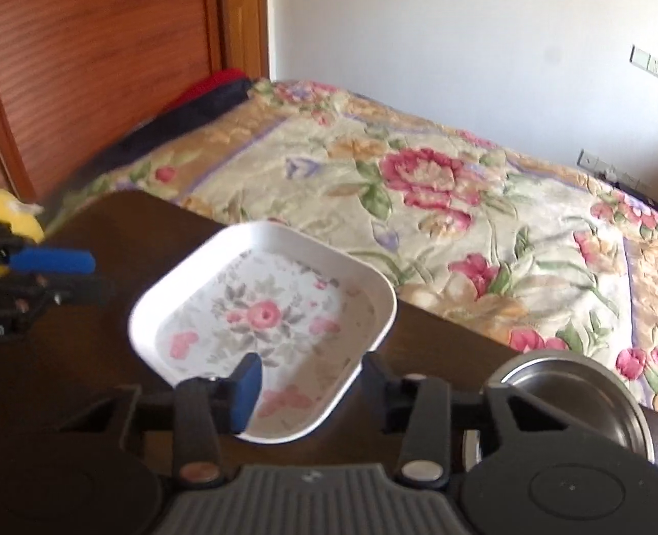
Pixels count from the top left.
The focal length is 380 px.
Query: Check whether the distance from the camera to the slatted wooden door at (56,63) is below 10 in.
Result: No
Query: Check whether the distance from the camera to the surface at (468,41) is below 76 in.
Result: Yes
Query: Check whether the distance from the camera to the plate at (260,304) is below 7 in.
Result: No
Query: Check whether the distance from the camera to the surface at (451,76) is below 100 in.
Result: Yes
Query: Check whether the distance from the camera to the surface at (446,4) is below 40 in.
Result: No
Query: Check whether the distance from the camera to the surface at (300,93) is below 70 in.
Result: Yes
